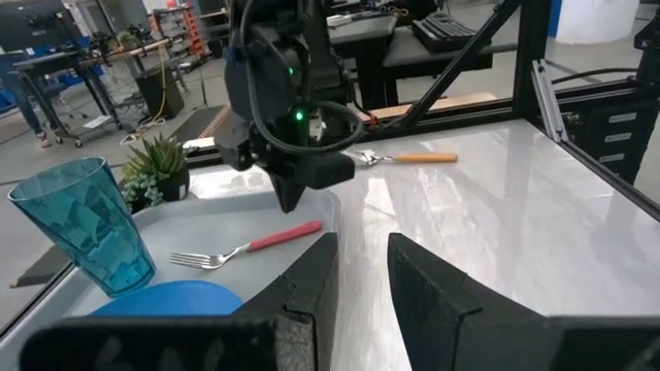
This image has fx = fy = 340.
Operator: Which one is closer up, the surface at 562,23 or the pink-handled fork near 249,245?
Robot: Looks like the pink-handled fork near 249,245.
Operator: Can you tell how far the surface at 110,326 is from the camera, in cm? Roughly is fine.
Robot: About 3 centimeters.
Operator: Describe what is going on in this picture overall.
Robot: A dark gripper looks out over a shiny white tabletop, with a gray tray on the left holding tableware such as a fork and a tumbler. Another black robotic device with green lights is over the table, and a utensil with a wooden-looking handle lies further back. Behind the table is a workshop-like room with desks, a keyboard and assorted equipment.
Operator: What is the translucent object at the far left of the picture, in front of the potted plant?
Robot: It's a teal drinking cup.
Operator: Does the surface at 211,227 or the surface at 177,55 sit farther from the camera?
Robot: The surface at 177,55 sits farther back.
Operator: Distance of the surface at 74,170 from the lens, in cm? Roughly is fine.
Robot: The camera is 37 centimeters from the surface at 74,170.
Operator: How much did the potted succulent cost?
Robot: I can't tell the plant's price from this photo.
